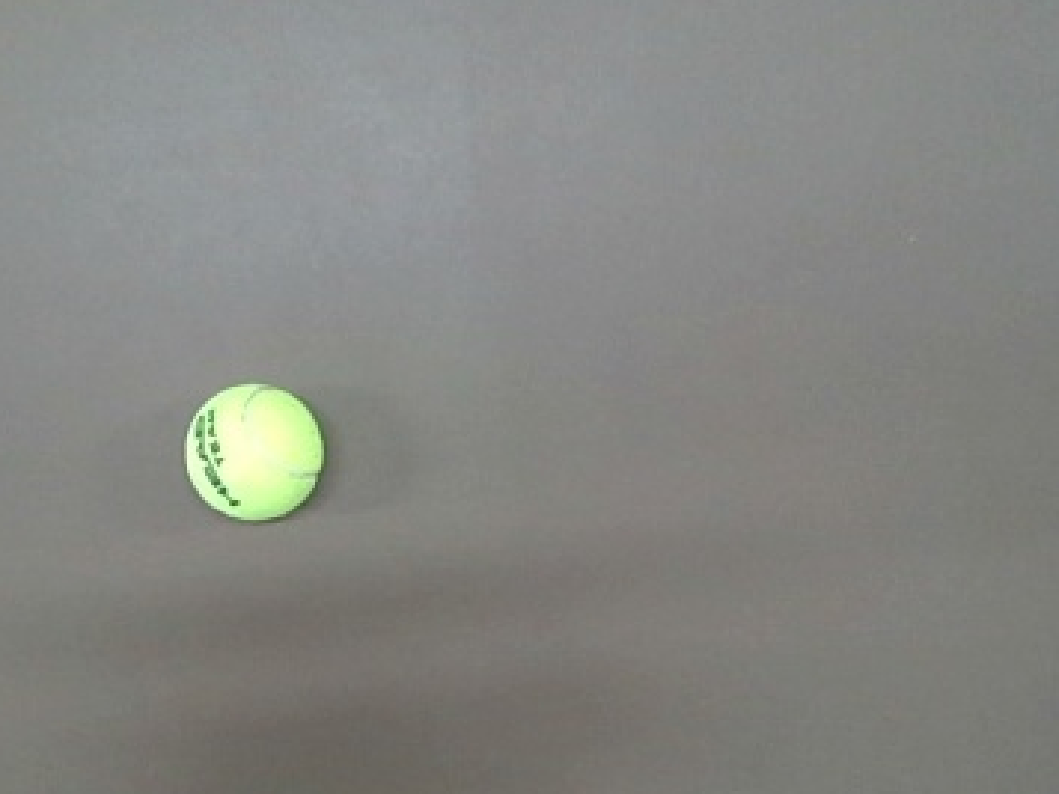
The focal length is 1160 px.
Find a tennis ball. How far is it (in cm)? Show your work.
Location: (254, 447)
Opposite edges: (185, 453), (322, 453)
Apparent span = 322 - 185 = 137 px
Actual span ≈ 6.5 cm
Depth = focal length × actual span / apparent span = 1160 × 6.5 / 137 = 55.0 cm
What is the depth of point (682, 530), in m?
0.608
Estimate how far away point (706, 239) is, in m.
0.592
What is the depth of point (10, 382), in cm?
58.9
